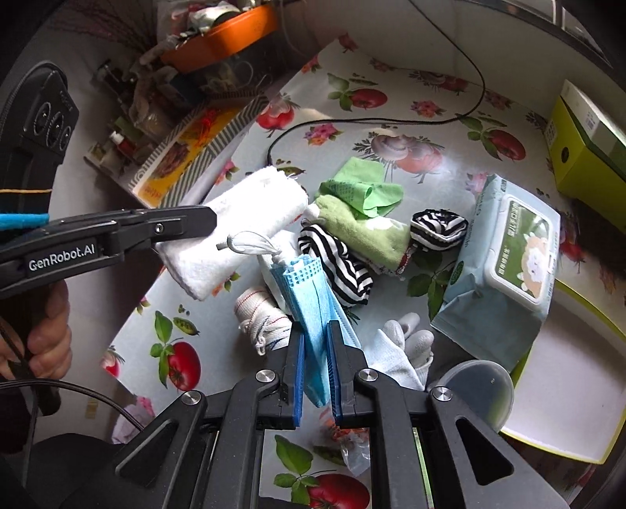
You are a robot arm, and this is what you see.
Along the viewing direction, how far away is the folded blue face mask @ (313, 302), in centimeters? about 11 cm
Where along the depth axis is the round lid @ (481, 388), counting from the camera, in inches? about 5 in
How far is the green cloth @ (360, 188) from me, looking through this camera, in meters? about 0.23 m
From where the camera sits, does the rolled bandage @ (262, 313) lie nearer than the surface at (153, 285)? yes
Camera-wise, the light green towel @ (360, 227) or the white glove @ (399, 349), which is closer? the white glove
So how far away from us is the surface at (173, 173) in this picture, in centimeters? about 43 cm
